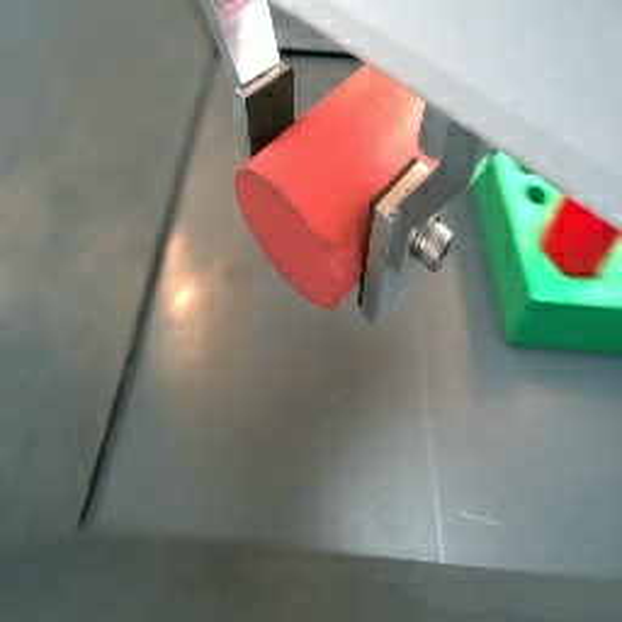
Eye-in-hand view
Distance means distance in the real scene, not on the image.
- straight-line distance the point at (236,314) to the point at (615,338): 12.8in
- sensor-to-point at (348,25) distance: 2.8in
- range to the point at (421,217): 4.1in
- point-to-point distance the point at (421,217)–the point at (348,25): 1.8in
- farther target (the point at (88,137), the point at (188,521)): The point at (88,137)
